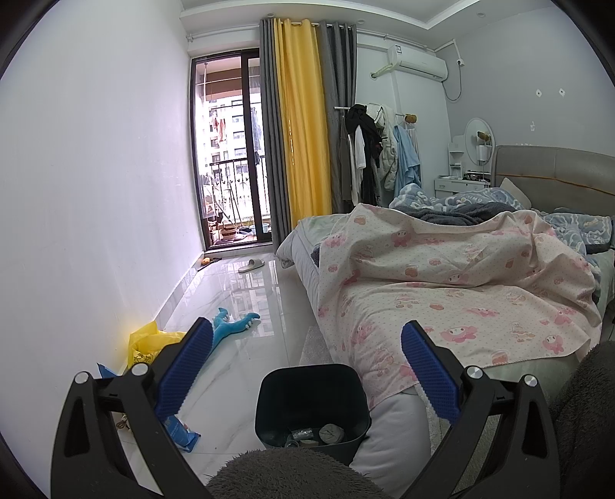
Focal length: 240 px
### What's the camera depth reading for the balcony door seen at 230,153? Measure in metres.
Estimated at 2.878m.

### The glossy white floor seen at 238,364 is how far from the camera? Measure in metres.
That's 0.890m.

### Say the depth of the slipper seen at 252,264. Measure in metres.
1.981m or so.

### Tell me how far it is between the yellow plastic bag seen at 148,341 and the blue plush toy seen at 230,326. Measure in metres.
Approximately 0.430m.

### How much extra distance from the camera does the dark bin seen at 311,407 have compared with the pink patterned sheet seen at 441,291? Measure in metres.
by 0.090m

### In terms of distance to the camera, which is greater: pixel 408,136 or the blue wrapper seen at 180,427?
Pixel 408,136 is deeper.

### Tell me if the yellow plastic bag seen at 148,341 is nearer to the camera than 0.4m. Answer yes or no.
no

